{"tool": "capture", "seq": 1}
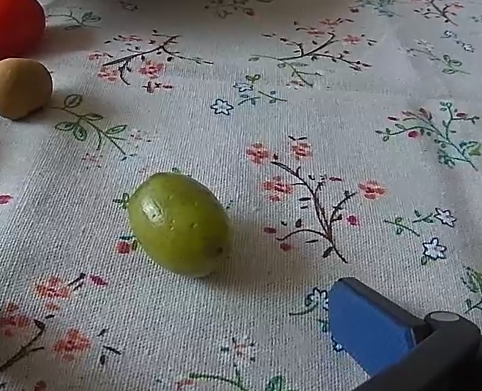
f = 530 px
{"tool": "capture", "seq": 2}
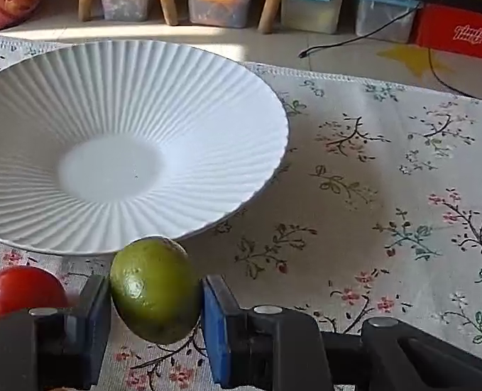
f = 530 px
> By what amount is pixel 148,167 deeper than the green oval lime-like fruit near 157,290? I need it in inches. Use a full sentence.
From the camera, pixel 148,167 is more distant than the green oval lime-like fruit near 157,290 by 7.4 inches.
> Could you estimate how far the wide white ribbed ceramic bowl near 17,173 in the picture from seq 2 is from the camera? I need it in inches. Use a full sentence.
The wide white ribbed ceramic bowl near 17,173 in the picture from seq 2 has a depth from the camera of 11.4 inches.
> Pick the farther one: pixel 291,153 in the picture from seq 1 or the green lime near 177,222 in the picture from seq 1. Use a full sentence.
Between pixel 291,153 in the picture from seq 1 and the green lime near 177,222 in the picture from seq 1, the greater distance from the camera belongs to pixel 291,153 in the picture from seq 1.
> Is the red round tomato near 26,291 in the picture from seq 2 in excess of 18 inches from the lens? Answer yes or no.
No
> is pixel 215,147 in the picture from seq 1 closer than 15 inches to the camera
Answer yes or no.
Yes
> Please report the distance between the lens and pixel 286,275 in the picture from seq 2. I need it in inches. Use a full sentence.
Pixel 286,275 in the picture from seq 2 lies at roughly 10.9 inches from the camera.
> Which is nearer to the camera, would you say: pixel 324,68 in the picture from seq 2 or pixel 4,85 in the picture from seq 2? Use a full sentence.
The nearer to the camera, of pixel 324,68 in the picture from seq 2 and pixel 4,85 in the picture from seq 2, is pixel 4,85 in the picture from seq 2.
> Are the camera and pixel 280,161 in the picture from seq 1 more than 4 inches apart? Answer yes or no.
Yes
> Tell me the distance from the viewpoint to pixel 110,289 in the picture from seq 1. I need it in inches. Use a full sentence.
Measured from the camera, pixel 110,289 in the picture from seq 1 is 6.0 inches away.
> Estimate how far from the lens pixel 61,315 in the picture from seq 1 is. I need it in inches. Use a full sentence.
In camera coordinates, pixel 61,315 in the picture from seq 1 has a depth of 5.6 inches.
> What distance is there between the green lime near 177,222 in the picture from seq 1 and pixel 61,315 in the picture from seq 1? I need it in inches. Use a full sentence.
Taking depth into account, the green lime near 177,222 in the picture from seq 1 and pixel 61,315 in the picture from seq 1 are 1.7 inches apart.
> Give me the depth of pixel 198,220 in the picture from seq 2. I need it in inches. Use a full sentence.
Seen from the camera, pixel 198,220 in the picture from seq 2 lies at a depth of 9.6 inches.
